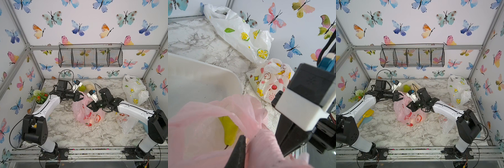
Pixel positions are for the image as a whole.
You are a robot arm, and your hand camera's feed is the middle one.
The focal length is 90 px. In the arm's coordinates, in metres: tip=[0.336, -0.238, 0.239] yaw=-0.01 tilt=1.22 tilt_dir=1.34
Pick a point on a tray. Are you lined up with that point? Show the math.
Tray: pixel (190, 81)
Where the gripper would land if lowered straight down: (207, 157)
Gap right in the image ≈ -0.111 m
Gap up in the image ≈ 0.184 m
Image right, in the arm's axes = (cos(yaw), sin(yaw)) = (cos(-0.01), sin(-0.01)) = (1.000, -0.010)
Image up, in the arm's axes = (-sin(yaw), cos(yaw)) = (0.010, 1.000)
Move = gap right × image right + gap up × image up = -0.111 × (1.000, -0.010) + 0.184 × (0.010, 1.000) = (-0.109, 0.185) m
Goal = tip + move = (0.336, -0.238) + (-0.109, 0.185) = (0.227, -0.053) m
Distance to move = √((-0.109)² + 0.185²) = 0.215 m
Lined up (within 0.02 m)? 0.215 ≥ 0.02, so no
